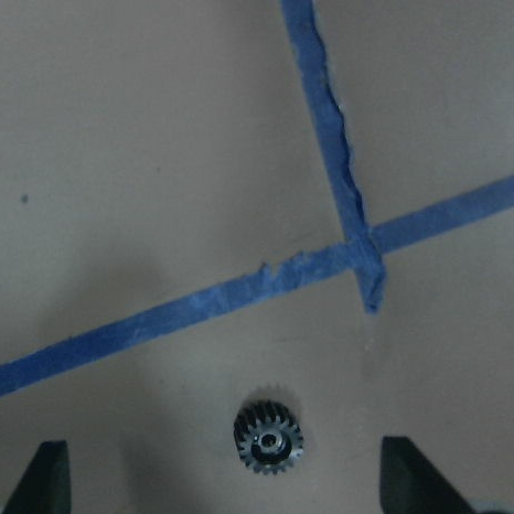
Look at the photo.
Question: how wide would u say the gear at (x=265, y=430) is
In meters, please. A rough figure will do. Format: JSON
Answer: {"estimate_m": 0.02}

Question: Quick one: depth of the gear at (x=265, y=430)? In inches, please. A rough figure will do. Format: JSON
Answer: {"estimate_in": 7}

